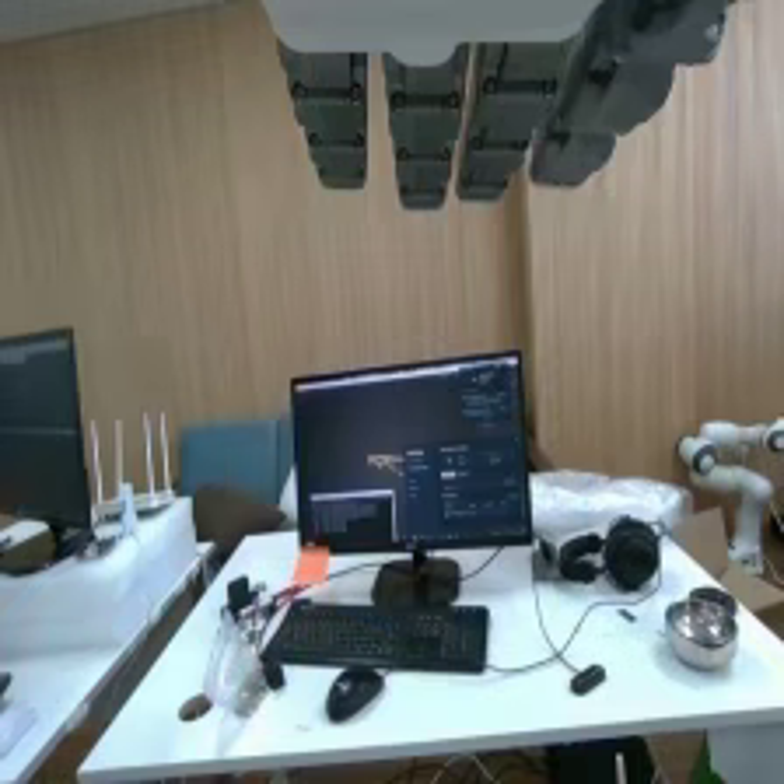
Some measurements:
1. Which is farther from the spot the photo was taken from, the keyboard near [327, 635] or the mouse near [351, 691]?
That would be the keyboard.
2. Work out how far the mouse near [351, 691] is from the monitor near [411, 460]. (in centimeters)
Best guess: 41.4 cm.
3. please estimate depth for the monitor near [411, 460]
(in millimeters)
About 1120 mm.
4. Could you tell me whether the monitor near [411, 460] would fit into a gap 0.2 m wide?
no
